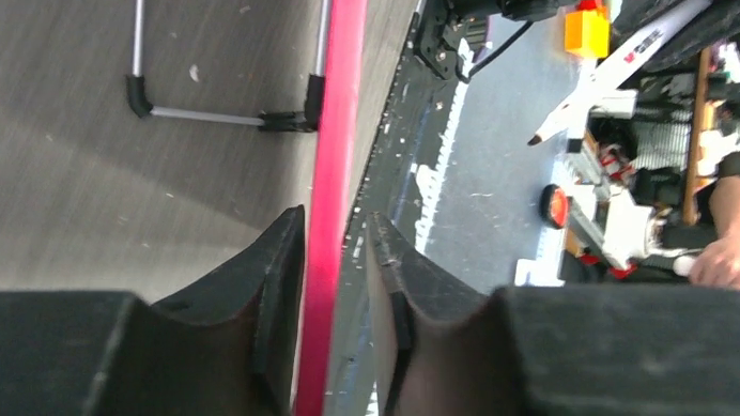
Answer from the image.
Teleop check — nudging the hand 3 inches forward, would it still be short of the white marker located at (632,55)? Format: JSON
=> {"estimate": false}
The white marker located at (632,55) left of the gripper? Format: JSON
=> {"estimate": false}
